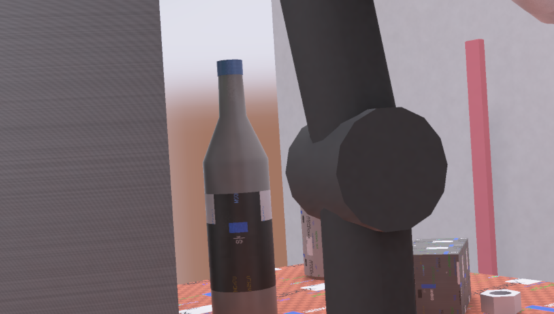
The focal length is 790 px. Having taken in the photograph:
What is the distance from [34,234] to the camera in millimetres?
617

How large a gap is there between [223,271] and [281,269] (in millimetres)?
410

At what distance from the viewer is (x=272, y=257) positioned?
90.5 centimetres

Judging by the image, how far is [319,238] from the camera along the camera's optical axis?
3.774 ft

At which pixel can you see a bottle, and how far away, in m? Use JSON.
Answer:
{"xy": [238, 206], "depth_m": 0.878}

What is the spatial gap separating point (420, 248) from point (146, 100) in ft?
1.323

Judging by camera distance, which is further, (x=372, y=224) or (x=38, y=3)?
(x=38, y=3)

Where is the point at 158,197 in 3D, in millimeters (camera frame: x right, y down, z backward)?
(-96, 32, -638)

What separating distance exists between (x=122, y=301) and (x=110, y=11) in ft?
0.759

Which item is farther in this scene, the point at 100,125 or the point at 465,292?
the point at 465,292

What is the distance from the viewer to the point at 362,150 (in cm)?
53.0

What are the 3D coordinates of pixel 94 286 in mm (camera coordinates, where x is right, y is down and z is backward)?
(-145, 103, -627)

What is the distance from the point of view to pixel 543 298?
93.7cm

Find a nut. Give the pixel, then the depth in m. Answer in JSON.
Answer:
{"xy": [500, 301], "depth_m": 0.865}

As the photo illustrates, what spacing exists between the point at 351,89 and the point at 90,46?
0.718 feet

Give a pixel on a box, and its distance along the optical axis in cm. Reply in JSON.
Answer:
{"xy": [441, 275], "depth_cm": 85.2}

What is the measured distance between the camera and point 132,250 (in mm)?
633

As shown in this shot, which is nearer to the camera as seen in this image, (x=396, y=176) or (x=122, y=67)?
(x=396, y=176)

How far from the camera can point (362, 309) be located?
0.552m

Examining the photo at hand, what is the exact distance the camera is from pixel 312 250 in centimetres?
115.8
